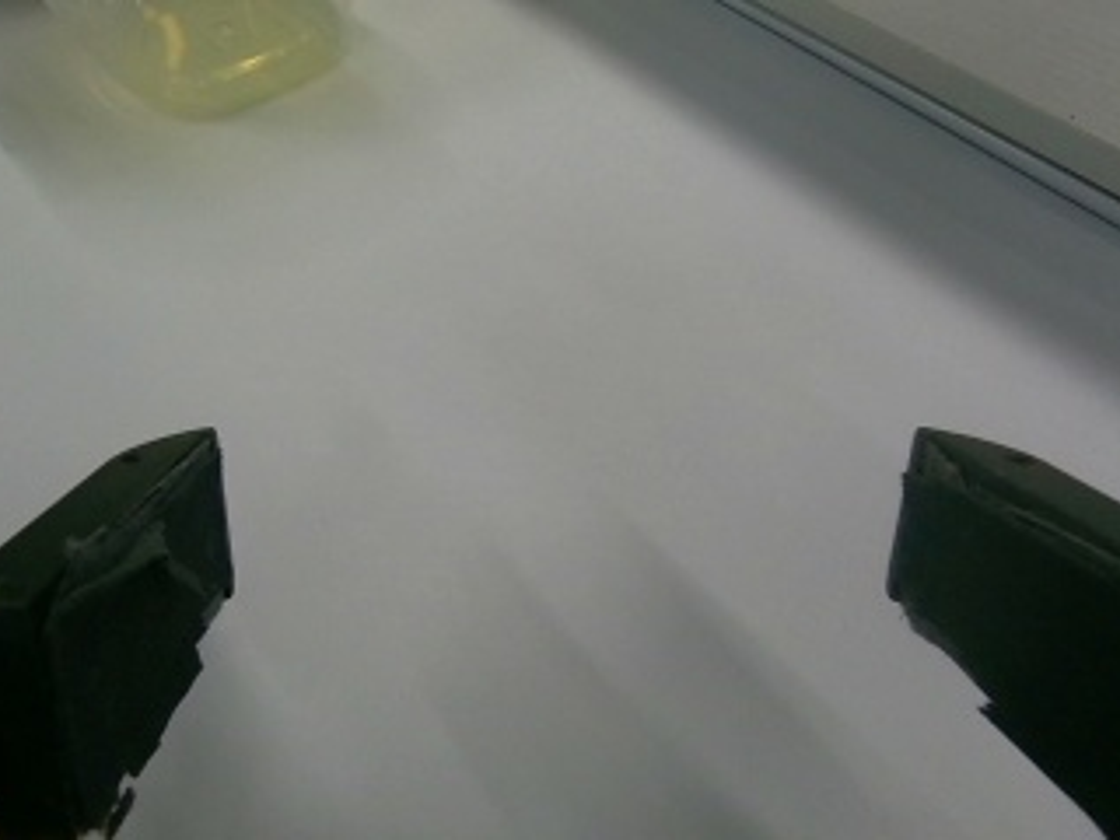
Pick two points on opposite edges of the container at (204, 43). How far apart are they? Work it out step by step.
True size ≈ 7.6 cm
Opposite edges: (89, 59), (341, 59)
Size in pixels = 341 - 89 = 252 px
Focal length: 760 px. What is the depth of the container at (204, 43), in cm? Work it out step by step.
Distance from the camera = focal length × true size / size in pixels = 760 × 7.6 / 252 = 22.9 cm
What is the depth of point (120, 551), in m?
0.07
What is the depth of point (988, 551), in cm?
7.8
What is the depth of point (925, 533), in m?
0.09
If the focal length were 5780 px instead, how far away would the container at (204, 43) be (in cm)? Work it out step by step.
Distance from the camera = focal length × true size / size in pixels = 5780 × 7.6 / 252 = 174.3 cm
